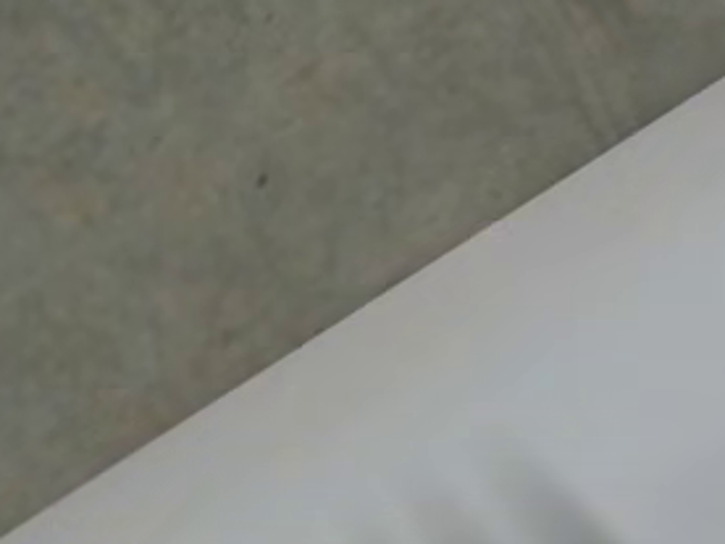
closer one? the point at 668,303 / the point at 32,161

The point at 668,303

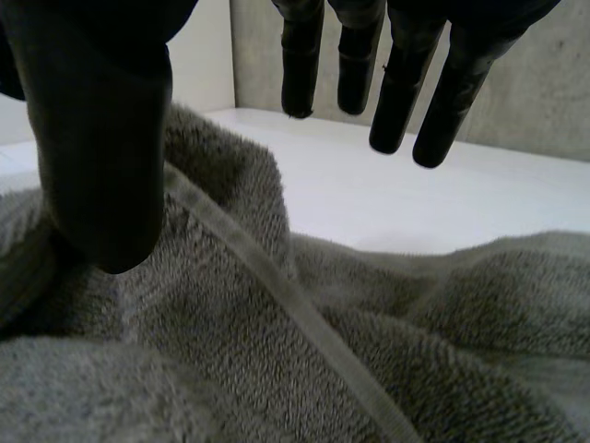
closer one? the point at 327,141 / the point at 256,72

The point at 327,141

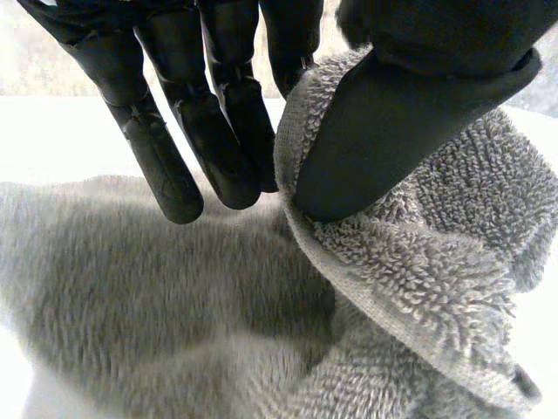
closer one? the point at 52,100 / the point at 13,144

The point at 13,144

